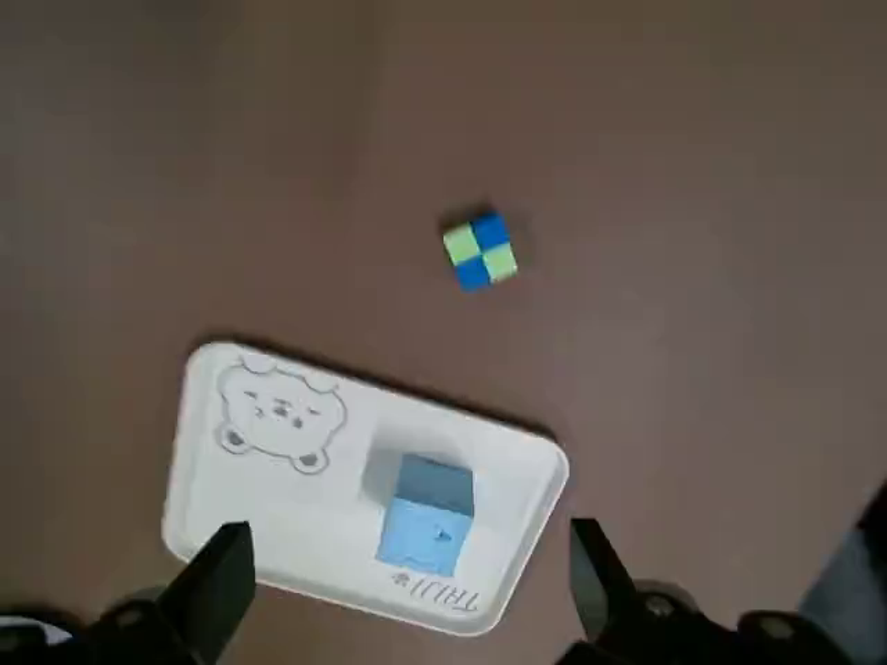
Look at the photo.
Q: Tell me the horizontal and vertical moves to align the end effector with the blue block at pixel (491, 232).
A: Right by 39 mm / up by 100 mm
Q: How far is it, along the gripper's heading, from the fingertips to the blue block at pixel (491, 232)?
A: 223 mm
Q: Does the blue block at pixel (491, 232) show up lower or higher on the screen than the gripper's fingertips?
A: Higher
